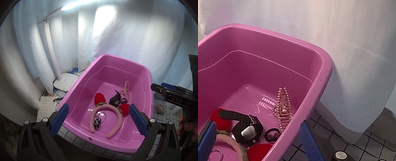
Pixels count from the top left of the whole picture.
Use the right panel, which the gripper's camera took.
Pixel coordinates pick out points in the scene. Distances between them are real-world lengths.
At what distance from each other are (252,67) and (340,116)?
0.230 meters

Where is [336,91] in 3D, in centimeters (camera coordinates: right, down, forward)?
(6.8, 1.7, 26.1)

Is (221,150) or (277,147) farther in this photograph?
(221,150)

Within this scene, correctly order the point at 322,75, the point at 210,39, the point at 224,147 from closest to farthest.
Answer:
the point at 322,75
the point at 210,39
the point at 224,147

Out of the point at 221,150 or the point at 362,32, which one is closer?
the point at 362,32

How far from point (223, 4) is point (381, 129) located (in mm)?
448

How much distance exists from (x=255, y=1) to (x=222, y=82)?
0.211 meters

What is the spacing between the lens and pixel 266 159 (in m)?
0.143

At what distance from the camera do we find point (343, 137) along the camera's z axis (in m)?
0.341

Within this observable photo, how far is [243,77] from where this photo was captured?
1.337 ft

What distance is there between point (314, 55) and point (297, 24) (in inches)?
3.13

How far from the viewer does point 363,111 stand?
245 millimetres

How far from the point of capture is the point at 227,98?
390 mm

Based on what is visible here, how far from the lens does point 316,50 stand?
249 millimetres

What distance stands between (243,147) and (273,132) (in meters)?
0.081

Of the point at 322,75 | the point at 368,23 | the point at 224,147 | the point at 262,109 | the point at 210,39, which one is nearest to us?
the point at 368,23

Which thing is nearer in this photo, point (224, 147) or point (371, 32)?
point (371, 32)

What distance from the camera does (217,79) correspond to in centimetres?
34.1

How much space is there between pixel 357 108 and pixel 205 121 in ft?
1.156

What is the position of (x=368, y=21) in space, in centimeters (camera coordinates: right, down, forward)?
(7.6, -5.9, 14.2)

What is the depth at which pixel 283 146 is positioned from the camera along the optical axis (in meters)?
0.154

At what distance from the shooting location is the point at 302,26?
285 mm

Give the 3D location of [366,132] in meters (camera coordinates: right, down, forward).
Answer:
(0.184, 0.125, 0.360)
